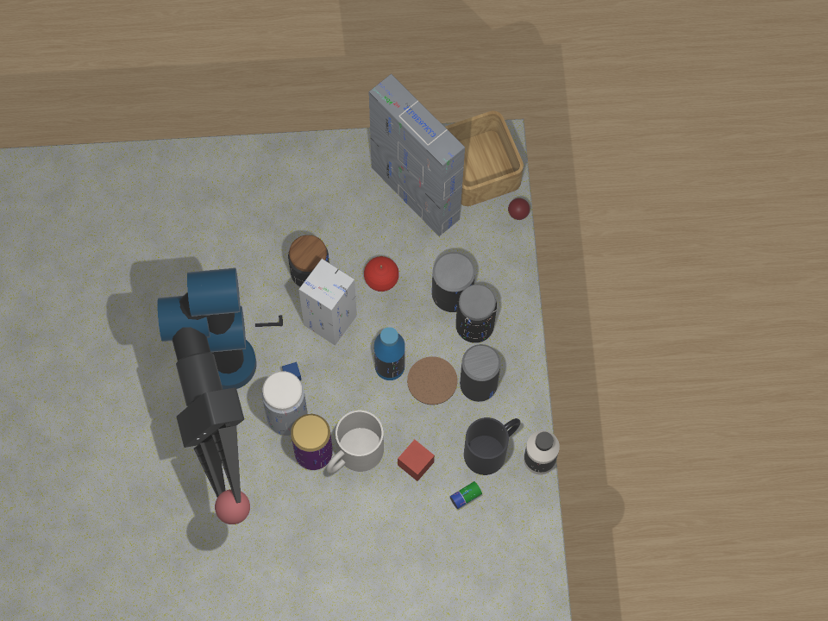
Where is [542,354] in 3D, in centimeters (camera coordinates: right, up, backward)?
(22.6, -7.7, -330.8)

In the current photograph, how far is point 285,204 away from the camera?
3.406 metres

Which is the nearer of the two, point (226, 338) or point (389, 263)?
point (226, 338)

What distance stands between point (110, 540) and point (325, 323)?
20.40 inches

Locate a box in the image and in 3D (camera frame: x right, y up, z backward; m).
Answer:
[416,154], at (0.004, 0.263, -3.174)

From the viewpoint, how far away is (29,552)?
3.177 metres

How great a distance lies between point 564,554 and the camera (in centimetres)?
318.2

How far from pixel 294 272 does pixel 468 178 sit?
0.378 m

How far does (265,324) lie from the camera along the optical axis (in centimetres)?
331.8

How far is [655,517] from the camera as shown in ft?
13.598

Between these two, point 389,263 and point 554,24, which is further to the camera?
point 554,24

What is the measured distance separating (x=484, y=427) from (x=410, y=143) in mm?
499

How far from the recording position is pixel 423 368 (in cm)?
329.3

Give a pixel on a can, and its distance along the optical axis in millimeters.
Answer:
[451,279], 3238 millimeters

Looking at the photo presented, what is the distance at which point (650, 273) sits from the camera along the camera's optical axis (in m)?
4.348

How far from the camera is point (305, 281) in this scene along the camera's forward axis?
316.1 centimetres

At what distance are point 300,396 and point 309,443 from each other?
0.080 meters

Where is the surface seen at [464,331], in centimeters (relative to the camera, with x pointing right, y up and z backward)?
(8.8, -3.7, -327.3)

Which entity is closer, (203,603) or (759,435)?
(203,603)
